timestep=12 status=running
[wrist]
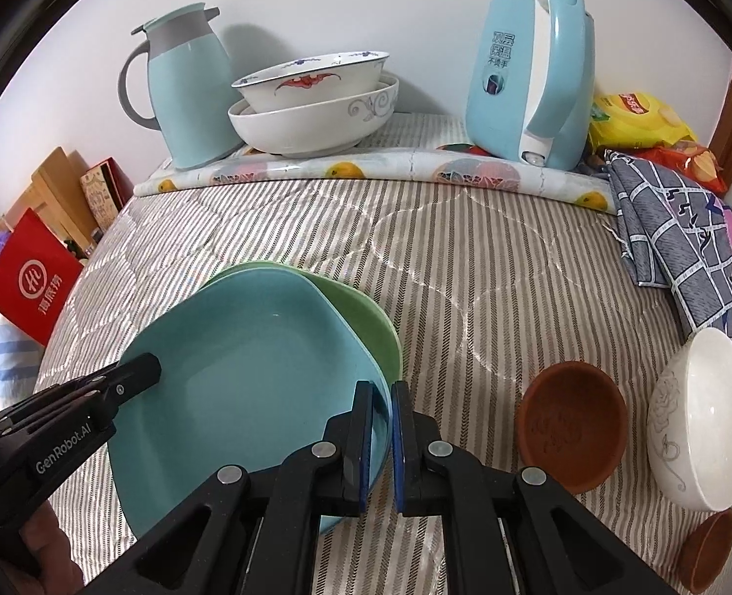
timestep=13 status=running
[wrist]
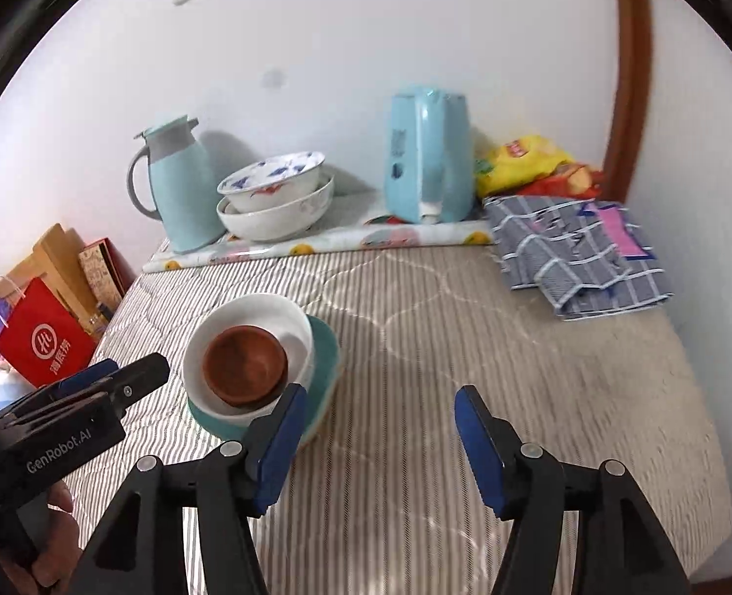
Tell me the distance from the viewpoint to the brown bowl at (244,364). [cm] 24.7 cm
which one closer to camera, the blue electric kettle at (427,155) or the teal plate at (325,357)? the teal plate
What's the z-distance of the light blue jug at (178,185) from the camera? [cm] 41.0 cm
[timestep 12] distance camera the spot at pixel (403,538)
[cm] 11.9 cm
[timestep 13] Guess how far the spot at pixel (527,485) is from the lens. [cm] 5.8 cm
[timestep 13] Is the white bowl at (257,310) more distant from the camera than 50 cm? no
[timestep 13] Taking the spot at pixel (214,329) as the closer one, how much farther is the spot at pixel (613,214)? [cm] 8.1 cm
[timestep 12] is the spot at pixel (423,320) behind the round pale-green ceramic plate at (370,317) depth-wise yes
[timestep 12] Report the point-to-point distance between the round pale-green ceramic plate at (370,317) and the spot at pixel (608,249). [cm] 23.4 cm
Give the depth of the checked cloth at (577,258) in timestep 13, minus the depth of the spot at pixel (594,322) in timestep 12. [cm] 14.4 cm
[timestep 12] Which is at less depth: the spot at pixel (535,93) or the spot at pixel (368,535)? the spot at pixel (368,535)
